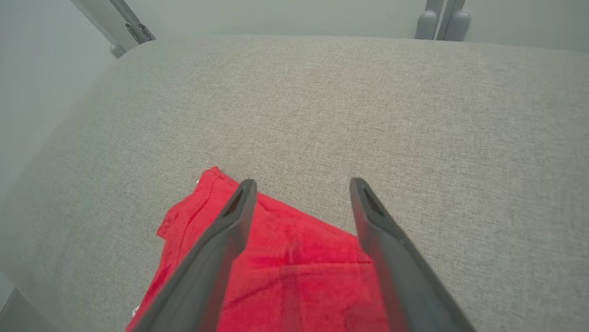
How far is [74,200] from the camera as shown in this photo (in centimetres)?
30.8

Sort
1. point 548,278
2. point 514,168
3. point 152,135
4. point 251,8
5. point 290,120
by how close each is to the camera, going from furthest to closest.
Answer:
point 251,8
point 152,135
point 290,120
point 514,168
point 548,278

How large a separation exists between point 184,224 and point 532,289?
27.6cm

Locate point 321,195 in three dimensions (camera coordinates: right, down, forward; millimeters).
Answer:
(26, 28, 223)

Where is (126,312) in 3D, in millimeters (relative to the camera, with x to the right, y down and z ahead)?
(-170, 149, 229)

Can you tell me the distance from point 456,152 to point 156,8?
99.8cm

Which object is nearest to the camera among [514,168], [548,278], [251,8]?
[548,278]

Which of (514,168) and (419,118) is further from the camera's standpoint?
(419,118)

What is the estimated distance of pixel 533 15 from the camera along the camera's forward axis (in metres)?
0.45

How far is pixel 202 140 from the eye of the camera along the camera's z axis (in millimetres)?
292

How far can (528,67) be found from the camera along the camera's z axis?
255 millimetres

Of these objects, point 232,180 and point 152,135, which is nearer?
point 232,180

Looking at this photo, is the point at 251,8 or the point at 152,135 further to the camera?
the point at 251,8

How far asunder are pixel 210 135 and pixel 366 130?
187 millimetres

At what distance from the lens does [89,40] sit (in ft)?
2.40

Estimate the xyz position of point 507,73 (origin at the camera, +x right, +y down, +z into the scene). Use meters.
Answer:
(0.241, -0.105, 0.255)

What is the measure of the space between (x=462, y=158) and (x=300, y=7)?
60.4 cm

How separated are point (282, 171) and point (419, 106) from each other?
16.2 cm

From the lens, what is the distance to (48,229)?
0.996 ft

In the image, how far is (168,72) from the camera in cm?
39.4

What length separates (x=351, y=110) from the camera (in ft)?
0.87

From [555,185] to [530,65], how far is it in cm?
16.0

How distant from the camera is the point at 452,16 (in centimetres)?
51.9
